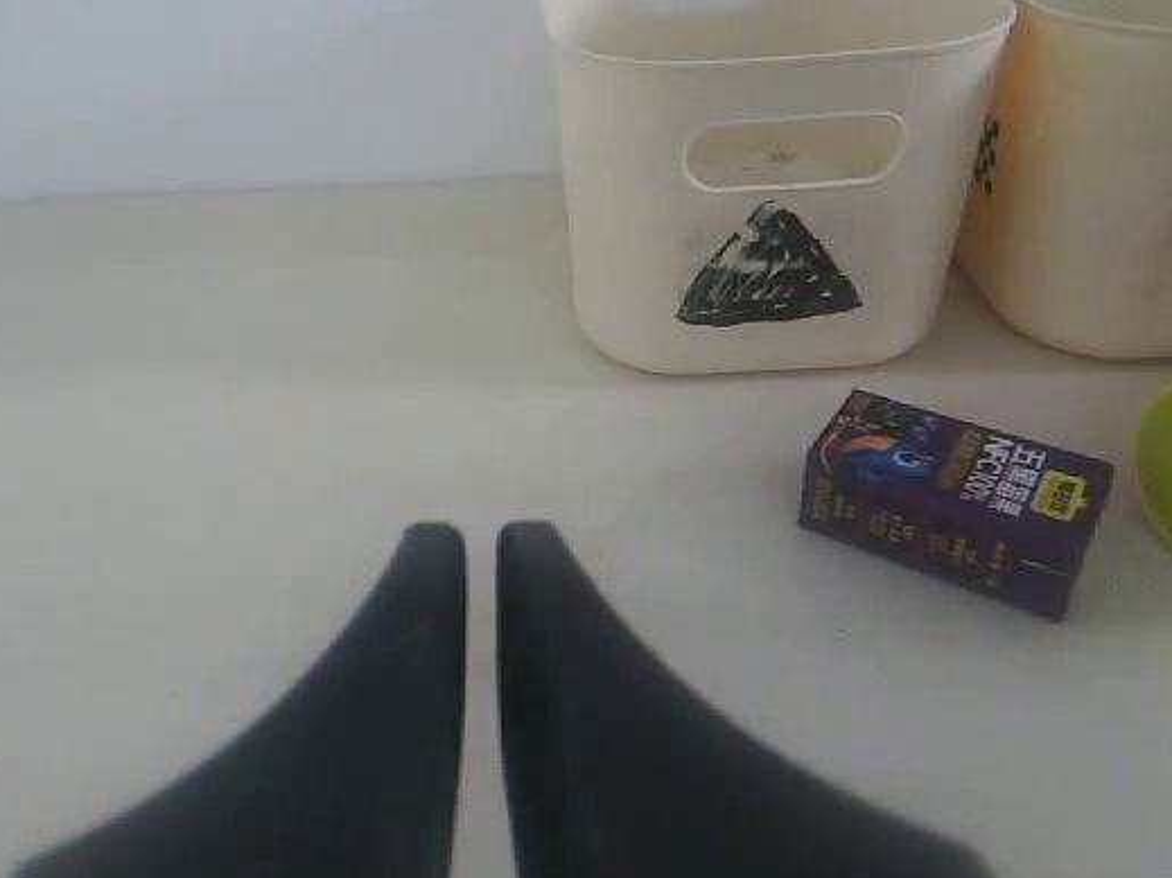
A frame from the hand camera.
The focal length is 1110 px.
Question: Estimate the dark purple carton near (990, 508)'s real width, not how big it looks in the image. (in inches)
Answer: 2.2 in.

